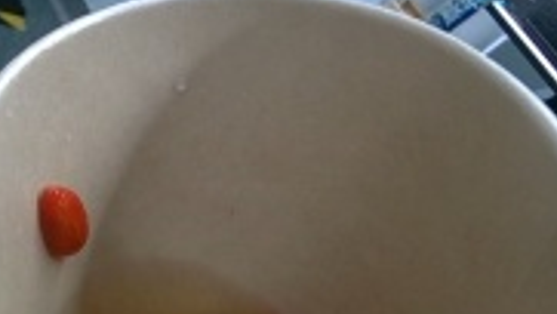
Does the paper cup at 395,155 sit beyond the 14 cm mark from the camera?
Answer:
no
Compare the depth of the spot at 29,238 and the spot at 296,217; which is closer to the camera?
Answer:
the spot at 29,238
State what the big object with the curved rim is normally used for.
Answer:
Holding food or drink
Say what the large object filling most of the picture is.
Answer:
It is a round, open container like a cup, seen from the inside.
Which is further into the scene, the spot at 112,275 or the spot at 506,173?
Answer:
the spot at 112,275
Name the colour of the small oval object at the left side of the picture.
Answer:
Orange-red
